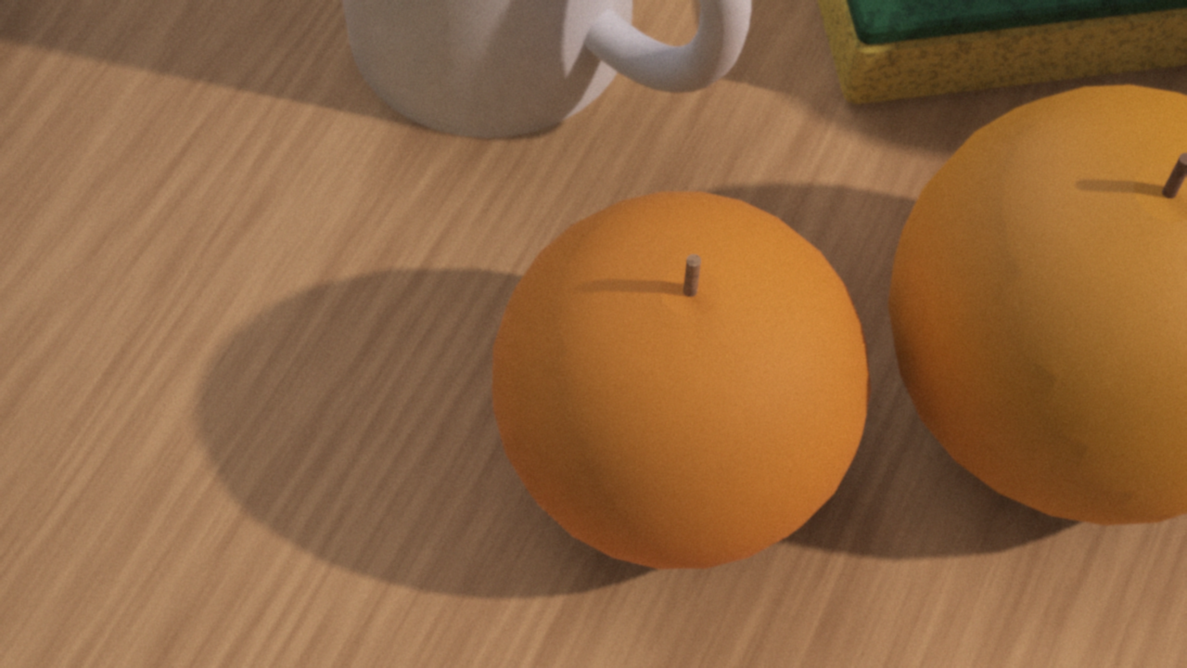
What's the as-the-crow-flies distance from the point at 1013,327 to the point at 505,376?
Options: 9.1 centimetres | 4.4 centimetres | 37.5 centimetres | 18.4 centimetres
9.1 centimetres

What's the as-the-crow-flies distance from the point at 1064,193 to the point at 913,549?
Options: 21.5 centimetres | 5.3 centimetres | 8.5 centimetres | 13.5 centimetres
8.5 centimetres

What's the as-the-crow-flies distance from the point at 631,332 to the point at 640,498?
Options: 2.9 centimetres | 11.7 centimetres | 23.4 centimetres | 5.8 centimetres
2.9 centimetres

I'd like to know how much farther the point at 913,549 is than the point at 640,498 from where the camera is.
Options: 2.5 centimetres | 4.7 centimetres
4.7 centimetres

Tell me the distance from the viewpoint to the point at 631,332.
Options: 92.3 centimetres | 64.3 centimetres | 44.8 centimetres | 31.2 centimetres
31.2 centimetres

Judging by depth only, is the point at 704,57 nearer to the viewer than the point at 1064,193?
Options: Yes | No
No

